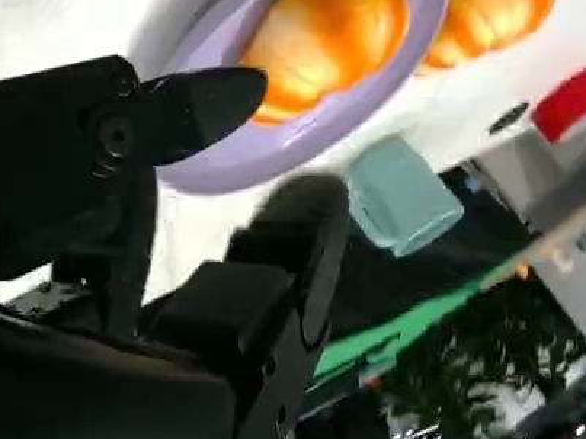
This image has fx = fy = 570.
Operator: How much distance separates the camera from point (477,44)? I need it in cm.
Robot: It's about 38.4 cm away.
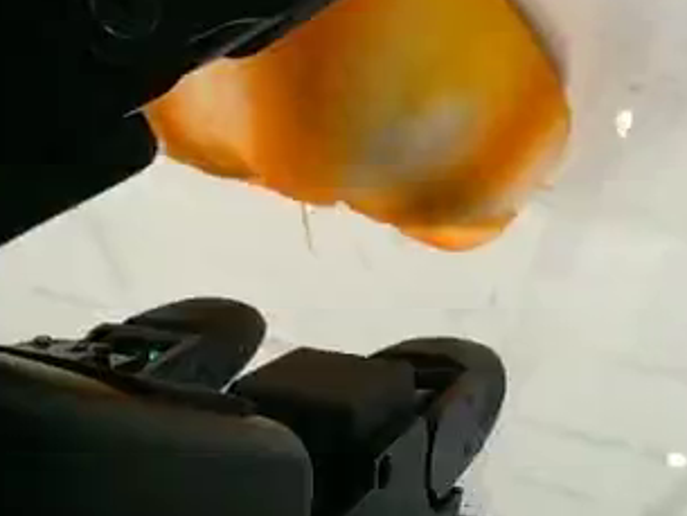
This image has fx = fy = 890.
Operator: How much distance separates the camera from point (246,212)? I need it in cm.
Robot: It's about 29.3 cm away.
